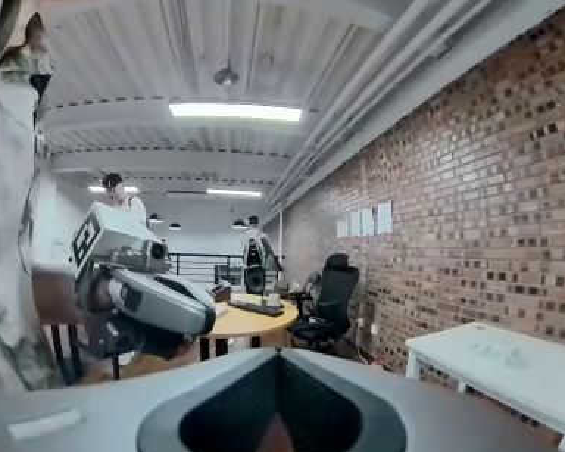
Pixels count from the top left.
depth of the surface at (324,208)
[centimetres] approximately 347.1 centimetres
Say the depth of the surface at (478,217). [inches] approximately 41.9 inches
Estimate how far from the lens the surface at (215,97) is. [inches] approximately 95.3 inches
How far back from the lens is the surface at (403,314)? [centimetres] approximately 161.1 centimetres
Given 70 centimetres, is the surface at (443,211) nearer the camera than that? nope
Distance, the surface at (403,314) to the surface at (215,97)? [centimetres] approximately 299.8 centimetres
